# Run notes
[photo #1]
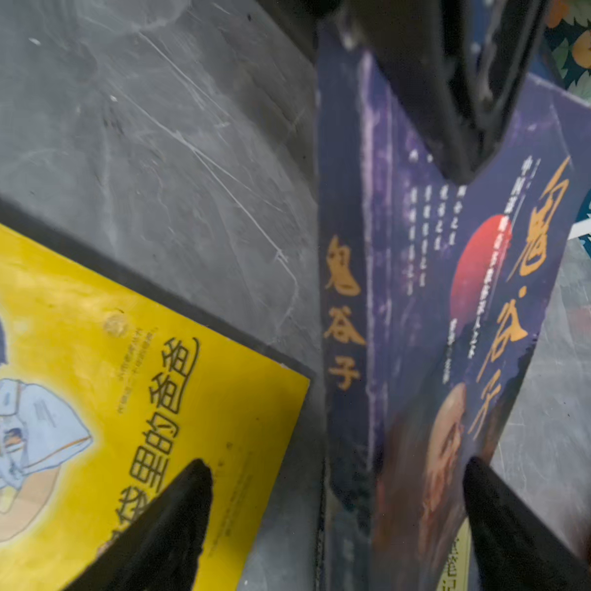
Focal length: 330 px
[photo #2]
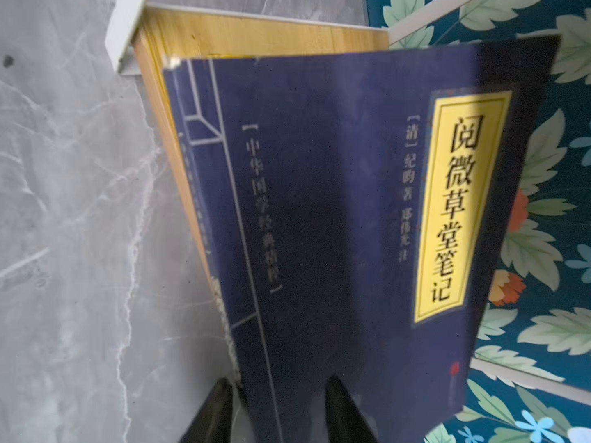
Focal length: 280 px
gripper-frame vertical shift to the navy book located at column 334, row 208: Up: 2.0 inches.
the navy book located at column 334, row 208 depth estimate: 3.7 inches.
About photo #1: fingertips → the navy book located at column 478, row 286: 2.8 inches.
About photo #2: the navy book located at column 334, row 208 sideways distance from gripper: Right: 0.8 inches.
